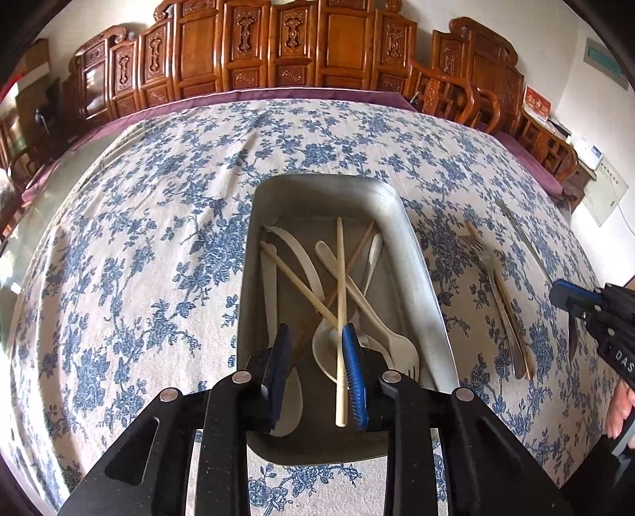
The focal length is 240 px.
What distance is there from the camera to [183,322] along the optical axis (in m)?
0.175

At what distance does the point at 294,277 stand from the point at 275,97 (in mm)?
917

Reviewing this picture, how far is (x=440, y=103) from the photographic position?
68.5cm

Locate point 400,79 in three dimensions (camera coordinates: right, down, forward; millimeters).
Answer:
(410, -939, 878)

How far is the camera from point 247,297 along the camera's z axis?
0.490 feet

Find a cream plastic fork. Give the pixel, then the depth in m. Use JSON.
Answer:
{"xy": [401, 349], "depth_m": 0.154}

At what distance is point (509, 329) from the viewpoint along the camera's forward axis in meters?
0.186

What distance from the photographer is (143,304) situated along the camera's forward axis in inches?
7.04

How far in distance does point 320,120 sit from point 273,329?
39.6cm

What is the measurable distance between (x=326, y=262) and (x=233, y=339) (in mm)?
99

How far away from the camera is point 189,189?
266mm

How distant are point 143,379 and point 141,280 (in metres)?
0.096

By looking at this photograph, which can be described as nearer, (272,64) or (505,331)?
(505,331)

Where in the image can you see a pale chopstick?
(341, 317)

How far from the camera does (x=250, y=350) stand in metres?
0.139

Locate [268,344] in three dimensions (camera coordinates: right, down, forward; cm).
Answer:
(-3.4, 5.3, 16.7)

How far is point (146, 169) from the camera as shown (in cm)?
29.6

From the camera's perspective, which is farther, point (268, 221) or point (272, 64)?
point (272, 64)

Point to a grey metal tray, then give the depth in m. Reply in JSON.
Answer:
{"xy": [417, 254], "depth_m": 0.165}

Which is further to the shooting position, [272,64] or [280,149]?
[272,64]
